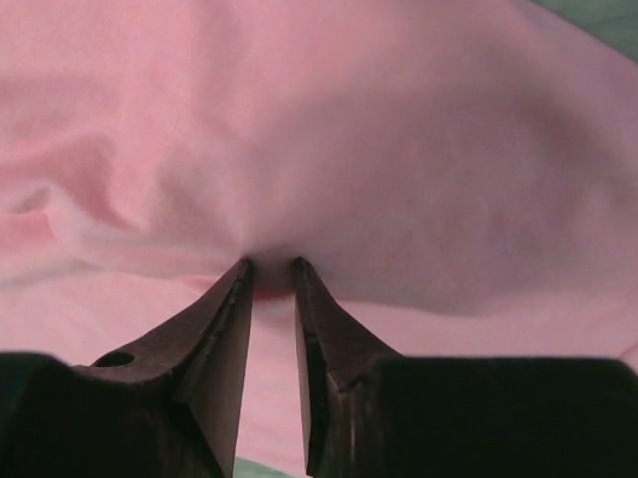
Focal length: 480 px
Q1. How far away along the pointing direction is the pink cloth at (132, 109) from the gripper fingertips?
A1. roughly 0.023m

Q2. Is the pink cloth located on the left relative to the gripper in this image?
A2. yes

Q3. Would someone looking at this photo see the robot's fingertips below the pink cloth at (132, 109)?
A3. yes

